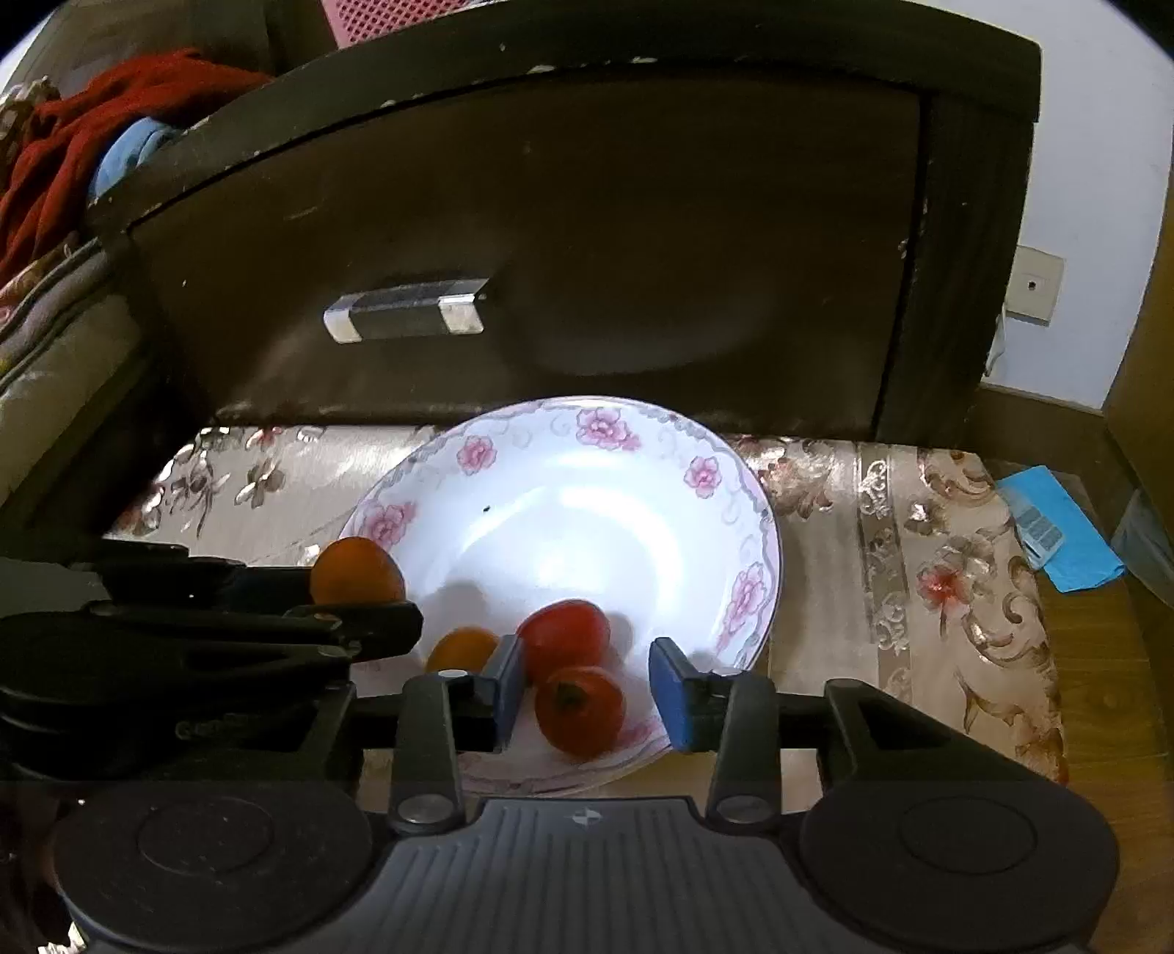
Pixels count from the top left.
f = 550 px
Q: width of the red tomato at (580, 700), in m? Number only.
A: 0.026
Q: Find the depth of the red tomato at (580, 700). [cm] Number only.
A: 15.1
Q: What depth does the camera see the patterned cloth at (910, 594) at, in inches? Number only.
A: 7.7
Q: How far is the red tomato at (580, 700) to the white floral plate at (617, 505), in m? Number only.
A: 0.110
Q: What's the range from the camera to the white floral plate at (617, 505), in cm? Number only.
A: 24.3
